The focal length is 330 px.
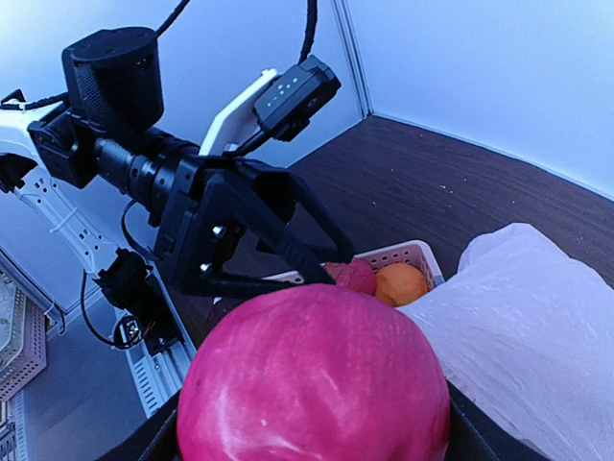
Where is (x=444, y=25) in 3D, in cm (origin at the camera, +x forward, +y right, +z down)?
(56.0, 28.3, -43.2)

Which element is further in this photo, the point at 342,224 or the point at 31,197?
the point at 342,224

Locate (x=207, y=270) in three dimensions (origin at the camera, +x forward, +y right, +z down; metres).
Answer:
(0.160, -0.053, 0.021)

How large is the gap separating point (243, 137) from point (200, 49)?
54.9 cm

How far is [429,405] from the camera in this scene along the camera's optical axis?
6.6cm

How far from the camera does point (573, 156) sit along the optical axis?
1.605ft

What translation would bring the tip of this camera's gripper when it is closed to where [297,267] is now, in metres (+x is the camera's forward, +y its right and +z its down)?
(0.064, -0.008, -0.036)

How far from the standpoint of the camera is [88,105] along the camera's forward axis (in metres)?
0.156

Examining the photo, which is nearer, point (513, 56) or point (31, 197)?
point (31, 197)

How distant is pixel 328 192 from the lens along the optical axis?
67.5cm

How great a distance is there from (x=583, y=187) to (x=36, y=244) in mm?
1130

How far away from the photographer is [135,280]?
18.83 inches

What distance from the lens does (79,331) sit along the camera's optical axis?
564 millimetres

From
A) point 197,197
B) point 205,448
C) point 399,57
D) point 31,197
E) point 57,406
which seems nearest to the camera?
point 205,448

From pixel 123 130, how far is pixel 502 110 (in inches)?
27.05

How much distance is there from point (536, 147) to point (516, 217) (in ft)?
0.668

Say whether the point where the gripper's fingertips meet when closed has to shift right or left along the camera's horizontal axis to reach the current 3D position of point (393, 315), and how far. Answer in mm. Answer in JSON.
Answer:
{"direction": "right", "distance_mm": 20}

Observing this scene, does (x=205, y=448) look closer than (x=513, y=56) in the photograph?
Yes

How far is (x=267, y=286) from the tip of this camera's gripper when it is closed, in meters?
0.084

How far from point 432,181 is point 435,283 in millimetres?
309

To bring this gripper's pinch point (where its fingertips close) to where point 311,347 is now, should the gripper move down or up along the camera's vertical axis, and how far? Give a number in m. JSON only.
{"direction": "up", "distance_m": 0.029}

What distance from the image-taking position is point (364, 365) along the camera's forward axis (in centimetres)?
6.5

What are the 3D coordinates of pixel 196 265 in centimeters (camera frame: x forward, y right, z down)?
(15.6, -5.8, 1.9)

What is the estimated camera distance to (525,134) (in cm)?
56.4

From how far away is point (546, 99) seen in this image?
47.7 cm

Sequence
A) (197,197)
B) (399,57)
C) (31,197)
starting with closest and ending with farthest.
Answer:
1. (197,197)
2. (31,197)
3. (399,57)

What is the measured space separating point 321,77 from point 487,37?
56.3cm
